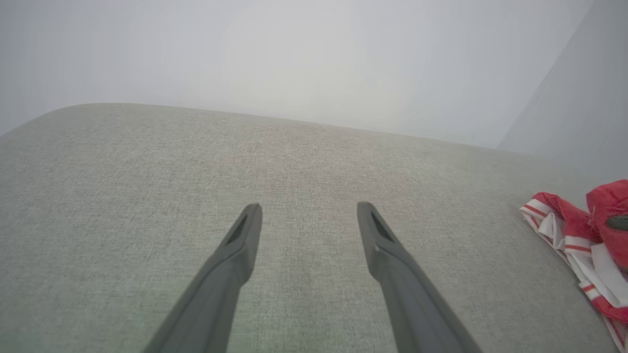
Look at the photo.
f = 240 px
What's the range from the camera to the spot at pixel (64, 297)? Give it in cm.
14.1

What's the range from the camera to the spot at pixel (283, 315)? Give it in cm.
15.3

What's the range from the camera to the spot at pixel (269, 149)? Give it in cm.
30.9

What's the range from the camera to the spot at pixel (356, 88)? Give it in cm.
57.7

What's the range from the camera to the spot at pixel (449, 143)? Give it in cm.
42.8

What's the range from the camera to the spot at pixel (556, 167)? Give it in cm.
43.6

